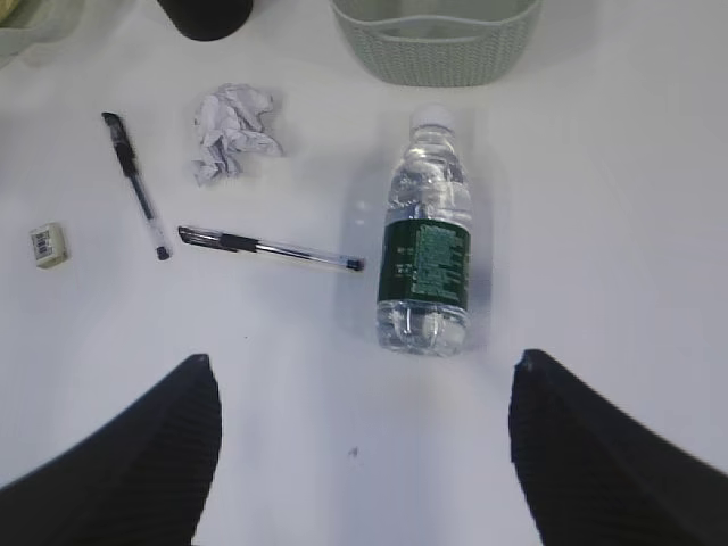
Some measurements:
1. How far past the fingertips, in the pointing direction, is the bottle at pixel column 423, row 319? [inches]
Something like 7.9 inches.
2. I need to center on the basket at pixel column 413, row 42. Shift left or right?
For the basket at pixel column 413, row 42, it's right.
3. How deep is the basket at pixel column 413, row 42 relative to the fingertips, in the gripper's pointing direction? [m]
Around 0.309 metres to go.
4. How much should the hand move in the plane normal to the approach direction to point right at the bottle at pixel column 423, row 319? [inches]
Move 1.7 inches right and 4.3 inches down.
